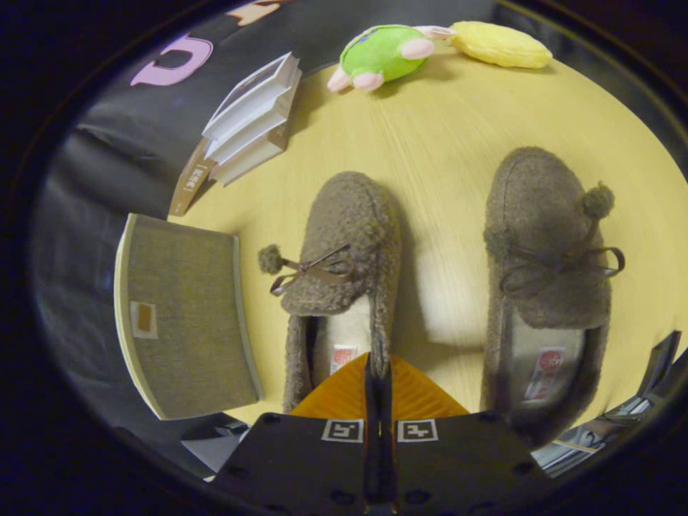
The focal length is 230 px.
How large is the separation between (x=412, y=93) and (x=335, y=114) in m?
0.12

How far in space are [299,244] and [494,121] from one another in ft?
0.92

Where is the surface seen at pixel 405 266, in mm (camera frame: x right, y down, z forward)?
(53, 8, 198)

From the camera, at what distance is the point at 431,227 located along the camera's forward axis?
0.20 metres

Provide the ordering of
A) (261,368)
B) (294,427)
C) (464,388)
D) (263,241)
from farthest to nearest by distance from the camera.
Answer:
(263,241), (261,368), (464,388), (294,427)

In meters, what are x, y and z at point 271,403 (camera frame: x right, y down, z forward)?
(-0.102, 0.206, 0.233)

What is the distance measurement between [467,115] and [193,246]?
1.287ft

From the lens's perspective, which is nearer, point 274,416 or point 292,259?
point 274,416

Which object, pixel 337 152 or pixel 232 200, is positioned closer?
pixel 337 152

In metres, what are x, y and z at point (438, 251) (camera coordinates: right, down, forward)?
(0.079, -0.006, 0.187)

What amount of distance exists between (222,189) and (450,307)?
0.48 m

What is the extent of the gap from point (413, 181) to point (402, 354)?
0.610 ft

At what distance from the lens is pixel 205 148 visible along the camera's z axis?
35.5 centimetres

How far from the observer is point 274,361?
0.796 ft

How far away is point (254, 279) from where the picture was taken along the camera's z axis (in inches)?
11.50

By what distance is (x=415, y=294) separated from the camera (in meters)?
0.19

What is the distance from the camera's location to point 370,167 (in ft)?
0.81

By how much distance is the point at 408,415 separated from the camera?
71 millimetres

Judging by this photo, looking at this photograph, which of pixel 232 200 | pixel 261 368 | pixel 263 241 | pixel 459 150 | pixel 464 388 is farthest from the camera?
pixel 232 200

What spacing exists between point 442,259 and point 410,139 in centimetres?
16.5

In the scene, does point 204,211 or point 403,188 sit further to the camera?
point 204,211

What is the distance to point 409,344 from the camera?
177mm

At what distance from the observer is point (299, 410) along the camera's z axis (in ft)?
0.26
